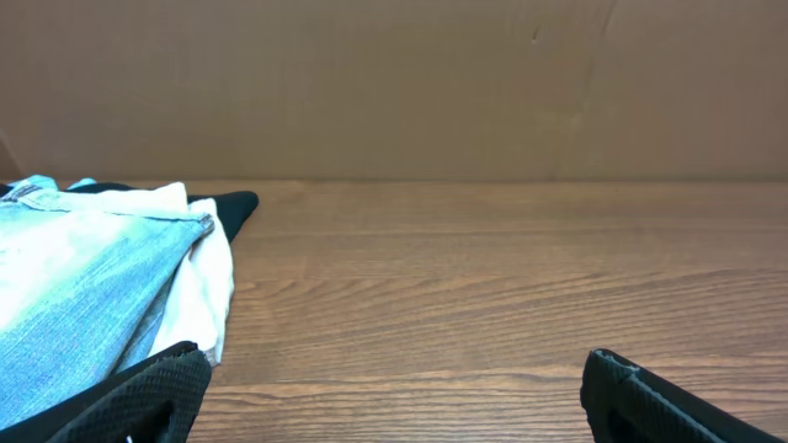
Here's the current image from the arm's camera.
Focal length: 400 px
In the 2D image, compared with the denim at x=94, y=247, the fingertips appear lower.
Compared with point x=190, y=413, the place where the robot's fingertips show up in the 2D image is higher.
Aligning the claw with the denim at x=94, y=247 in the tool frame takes 24.0 cm left and 8.5 cm down.
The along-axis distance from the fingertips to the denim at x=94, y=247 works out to 20.4 cm.
